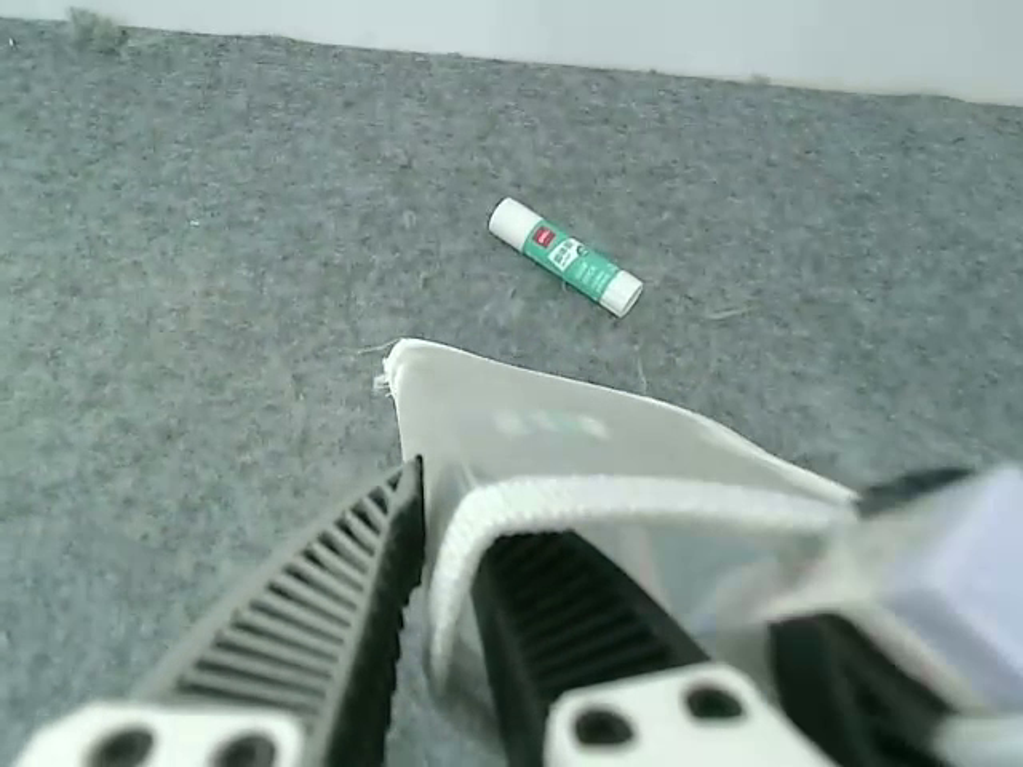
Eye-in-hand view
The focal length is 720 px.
Whats the length of the glue stick located at 563,258
Answer:
80 millimeters
Please work out how wide the glue stick located at 563,258 is.
Answer:
19 millimeters
camera to the glue stick located at 563,258 distance pls
Answer:
323 millimeters
